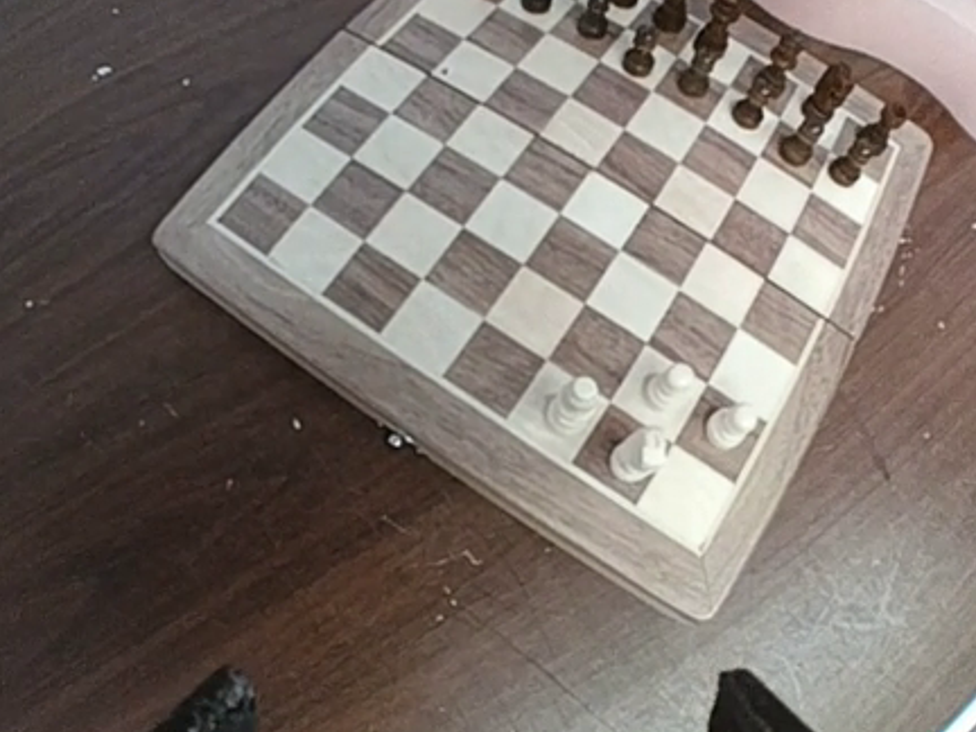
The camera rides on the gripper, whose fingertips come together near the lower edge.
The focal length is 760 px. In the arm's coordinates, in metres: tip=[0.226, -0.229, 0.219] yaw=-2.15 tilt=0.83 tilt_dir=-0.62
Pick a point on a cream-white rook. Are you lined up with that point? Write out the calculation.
Cream-white rook: at (574, 403)
Spot straight below the gripper: (458, 655)
Error right in the image ≈ 0.038 m
Error up in the image ≈ 0.088 m
Image right, in the arm's axes = (cos(yaw), sin(yaw)) = (cos(-2.15), sin(-2.15)) = (-0.547, -0.837)
Image up, in the arm's axes = (-sin(yaw), cos(yaw)) = (0.837, -0.547)
Move = error right × image right + error up × image up = 0.038 × (-0.547, -0.837) + 0.088 × (0.837, -0.547) = (0.053, -0.080) m
Goal = tip + move = (0.226, -0.229) + (0.053, -0.080) = (0.279, -0.309) m
Length of the move = √(0.053² + (-0.080)²) = 0.096 m
Lined up (within 0.02 m)? 0.096 ≥ 0.02, so no
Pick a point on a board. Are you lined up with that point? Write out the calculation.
Board: at (468, 215)
Spot straight below the gripper: (458, 655)
Error right in the image ≈ 0.001 m
Error up in the image ≈ 0.181 m
Image right, in the arm's axes = (cos(yaw), sin(yaw)) = (cos(-2.15), sin(-2.15)) = (-0.547, -0.837)
Image up, in the arm's axes = (-sin(yaw), cos(yaw)) = (0.837, -0.547)
Move = error right × image right + error up × image up = 0.001 × (-0.547, -0.837) + 0.181 × (0.837, -0.547) = (0.151, -0.100) m
Goal = tip + move = (0.226, -0.229) + (0.151, -0.100) = (0.377, -0.329) m
Length of the move = √(0.151² + (-0.100)²) = 0.181 m
Lined up (within 0.02 m)? 0.181 ≥ 0.02, so no
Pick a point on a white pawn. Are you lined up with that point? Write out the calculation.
White pawn: at (640, 455)
Spot straight below the gripper: (458, 655)
Error right in the image ≈ 0.061 m
Error up in the image ≈ 0.070 m
Image right, in the arm's axes = (cos(yaw), sin(yaw)) = (cos(-2.15), sin(-2.15)) = (-0.547, -0.837)
Image up, in the arm's axes = (-sin(yaw), cos(yaw)) = (0.837, -0.547)
Move = error right × image right + error up × image up = 0.061 × (-0.547, -0.837) + 0.070 × (0.837, -0.547) = (0.025, -0.089) m
Goal = tip + move = (0.226, -0.229) + (0.025, -0.089) = (0.251, -0.318) m
Length of the move = √(0.025² + (-0.089)²) = 0.092 m
Lined up (within 0.02 m)? 0.092 ≥ 0.02, so no
